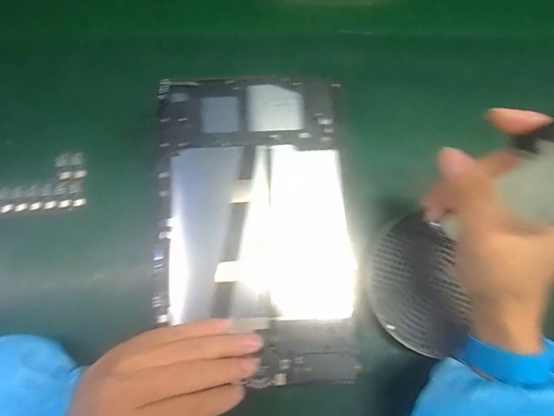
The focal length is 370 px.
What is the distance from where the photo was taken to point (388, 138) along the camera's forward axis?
0.998ft

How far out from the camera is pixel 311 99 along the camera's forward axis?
30.7cm

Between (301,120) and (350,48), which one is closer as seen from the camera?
(301,120)

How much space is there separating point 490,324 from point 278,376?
0.143 m

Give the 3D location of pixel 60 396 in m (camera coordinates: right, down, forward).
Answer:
(-0.143, 0.124, 0.243)

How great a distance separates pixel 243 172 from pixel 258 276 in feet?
0.271

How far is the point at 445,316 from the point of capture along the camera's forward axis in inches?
11.42

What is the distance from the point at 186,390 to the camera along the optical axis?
0.230 m

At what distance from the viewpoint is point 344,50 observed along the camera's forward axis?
0.348m

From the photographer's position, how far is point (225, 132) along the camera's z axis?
0.299 metres

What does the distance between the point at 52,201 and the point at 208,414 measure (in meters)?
0.214

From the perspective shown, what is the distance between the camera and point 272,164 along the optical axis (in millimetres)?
295

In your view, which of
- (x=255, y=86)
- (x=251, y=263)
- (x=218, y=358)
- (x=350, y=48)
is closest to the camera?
(x=218, y=358)

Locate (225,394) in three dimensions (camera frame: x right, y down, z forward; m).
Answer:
(-0.034, 0.123, 0.242)

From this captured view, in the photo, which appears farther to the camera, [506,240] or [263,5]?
[263,5]

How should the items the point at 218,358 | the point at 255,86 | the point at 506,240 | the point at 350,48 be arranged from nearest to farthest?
the point at 506,240 → the point at 218,358 → the point at 255,86 → the point at 350,48

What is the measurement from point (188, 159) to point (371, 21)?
9.04 inches

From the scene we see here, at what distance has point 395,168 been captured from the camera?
0.974 ft

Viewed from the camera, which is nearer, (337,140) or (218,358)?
(218,358)

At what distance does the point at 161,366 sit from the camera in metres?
0.232

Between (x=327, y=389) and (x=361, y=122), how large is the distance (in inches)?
8.48

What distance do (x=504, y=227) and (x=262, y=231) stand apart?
0.523 ft

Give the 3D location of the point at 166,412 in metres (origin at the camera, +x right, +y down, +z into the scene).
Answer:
(-0.066, 0.122, 0.220)
